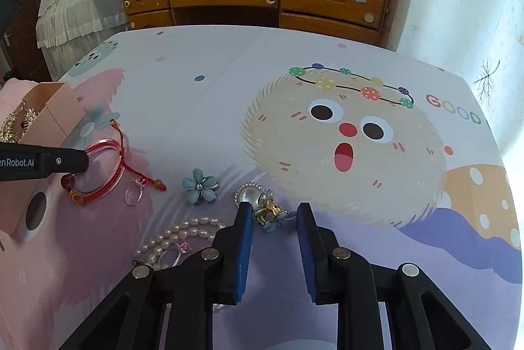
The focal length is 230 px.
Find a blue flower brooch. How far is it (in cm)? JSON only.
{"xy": [199, 186], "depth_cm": 13.2}
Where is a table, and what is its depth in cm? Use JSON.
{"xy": [225, 76], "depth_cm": 22.1}
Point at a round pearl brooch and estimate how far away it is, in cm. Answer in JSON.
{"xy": [246, 195], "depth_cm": 13.7}
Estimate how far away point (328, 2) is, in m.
0.592
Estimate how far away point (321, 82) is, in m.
0.213
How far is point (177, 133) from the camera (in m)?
0.174
